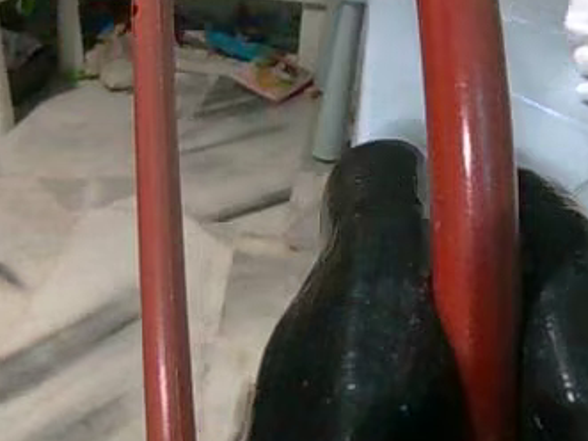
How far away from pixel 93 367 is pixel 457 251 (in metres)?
1.117

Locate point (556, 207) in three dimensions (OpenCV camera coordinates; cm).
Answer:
(2.8, -0.1, 7.5)

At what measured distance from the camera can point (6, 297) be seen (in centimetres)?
123.0

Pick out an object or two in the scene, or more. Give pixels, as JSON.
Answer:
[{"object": "hanger", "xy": [462, 184]}]

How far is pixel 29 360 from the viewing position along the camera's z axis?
1.126 m

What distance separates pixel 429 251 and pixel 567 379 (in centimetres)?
1.8

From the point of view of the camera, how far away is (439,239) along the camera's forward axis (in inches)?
2.46

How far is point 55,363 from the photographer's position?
112.2 centimetres

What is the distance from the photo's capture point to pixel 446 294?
6.1 centimetres

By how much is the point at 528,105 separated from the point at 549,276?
21.8 centimetres

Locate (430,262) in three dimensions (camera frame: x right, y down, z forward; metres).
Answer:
(0.012, 0.004, 0.065)

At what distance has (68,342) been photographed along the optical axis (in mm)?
1155

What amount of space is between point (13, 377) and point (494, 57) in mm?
1136

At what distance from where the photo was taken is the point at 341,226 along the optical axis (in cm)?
7.5

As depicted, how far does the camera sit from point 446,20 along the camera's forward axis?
6.3 centimetres
